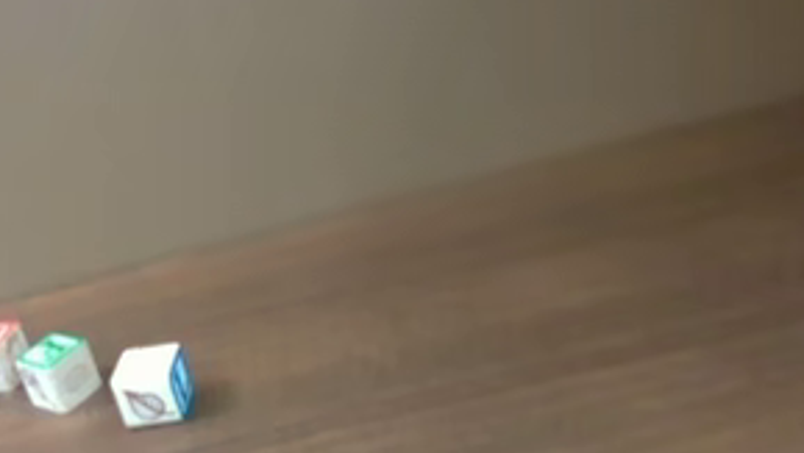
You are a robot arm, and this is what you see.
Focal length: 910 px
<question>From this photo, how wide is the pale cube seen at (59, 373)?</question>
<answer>Approx. 4.1 cm.</answer>
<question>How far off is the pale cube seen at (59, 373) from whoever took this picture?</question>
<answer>Approx. 48.6 cm.</answer>
